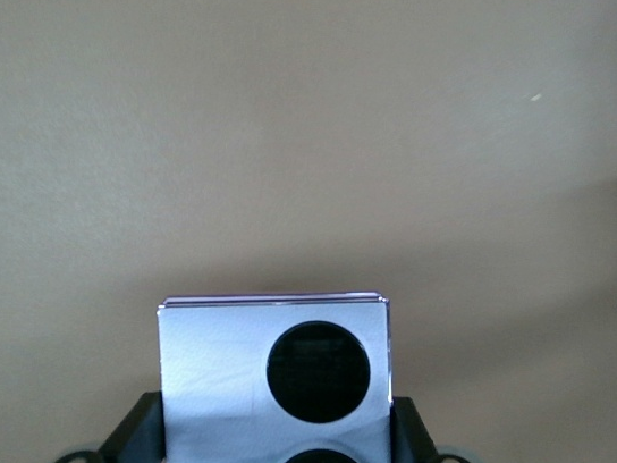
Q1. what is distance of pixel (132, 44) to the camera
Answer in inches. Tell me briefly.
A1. 9.3 inches, roughly.

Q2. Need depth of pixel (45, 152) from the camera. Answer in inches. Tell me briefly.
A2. About 8.8 inches from the camera.

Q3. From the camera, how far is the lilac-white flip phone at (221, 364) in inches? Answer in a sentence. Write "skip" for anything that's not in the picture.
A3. It's about 5.3 inches away.

